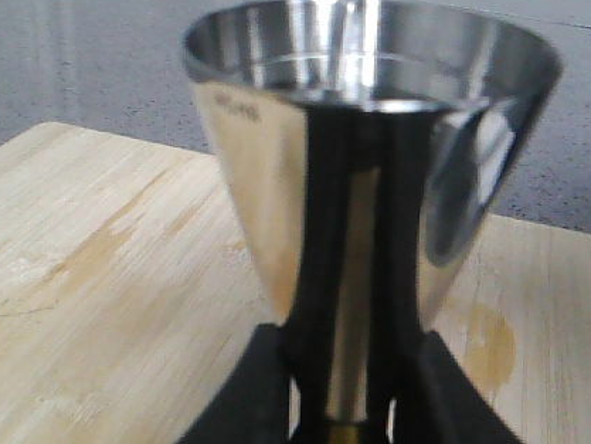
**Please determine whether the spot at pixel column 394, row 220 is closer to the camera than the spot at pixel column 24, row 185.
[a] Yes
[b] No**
[a] Yes

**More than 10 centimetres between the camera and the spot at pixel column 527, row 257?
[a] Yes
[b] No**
[a] Yes

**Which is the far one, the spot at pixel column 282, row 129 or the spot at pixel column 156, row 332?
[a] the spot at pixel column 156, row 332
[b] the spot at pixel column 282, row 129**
[a] the spot at pixel column 156, row 332

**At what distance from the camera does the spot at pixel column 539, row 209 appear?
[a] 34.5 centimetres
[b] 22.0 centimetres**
[a] 34.5 centimetres

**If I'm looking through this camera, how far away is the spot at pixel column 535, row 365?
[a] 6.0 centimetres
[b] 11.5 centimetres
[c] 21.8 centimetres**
[c] 21.8 centimetres

